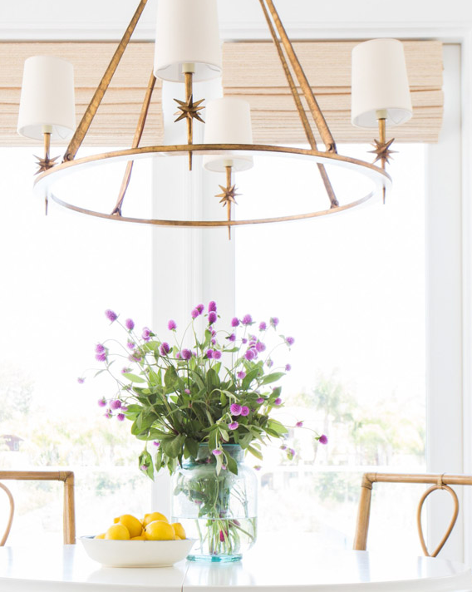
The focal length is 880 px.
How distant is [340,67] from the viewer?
10.2ft

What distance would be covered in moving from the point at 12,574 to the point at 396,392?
1951 mm

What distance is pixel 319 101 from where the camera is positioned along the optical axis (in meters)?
3.12

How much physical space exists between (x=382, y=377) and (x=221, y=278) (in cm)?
67

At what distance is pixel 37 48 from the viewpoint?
308 centimetres

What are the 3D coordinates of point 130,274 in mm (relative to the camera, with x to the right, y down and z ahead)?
(-376, -75, 3153)

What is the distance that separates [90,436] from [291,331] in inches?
31.8

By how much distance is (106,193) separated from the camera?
3.21 m

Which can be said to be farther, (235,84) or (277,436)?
(235,84)

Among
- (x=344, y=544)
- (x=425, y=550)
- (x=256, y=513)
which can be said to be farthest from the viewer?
(x=344, y=544)

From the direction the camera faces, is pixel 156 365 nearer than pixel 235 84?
Yes

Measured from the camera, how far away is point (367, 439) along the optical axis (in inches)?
123

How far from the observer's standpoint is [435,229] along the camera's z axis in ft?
10.4

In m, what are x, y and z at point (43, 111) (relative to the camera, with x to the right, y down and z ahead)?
(-0.39, -0.37, 1.81)

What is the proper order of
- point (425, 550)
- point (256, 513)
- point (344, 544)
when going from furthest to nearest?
point (344, 544) → point (425, 550) → point (256, 513)

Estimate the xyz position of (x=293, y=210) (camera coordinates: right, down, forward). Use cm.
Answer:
(21, -31, 323)

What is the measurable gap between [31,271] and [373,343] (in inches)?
49.2

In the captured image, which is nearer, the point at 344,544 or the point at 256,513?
the point at 256,513

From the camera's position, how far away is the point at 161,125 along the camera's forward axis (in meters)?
3.10

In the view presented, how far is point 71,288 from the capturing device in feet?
10.4

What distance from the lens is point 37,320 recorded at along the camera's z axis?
10.3ft

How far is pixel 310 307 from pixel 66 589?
1.97m

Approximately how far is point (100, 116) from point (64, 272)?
56 cm
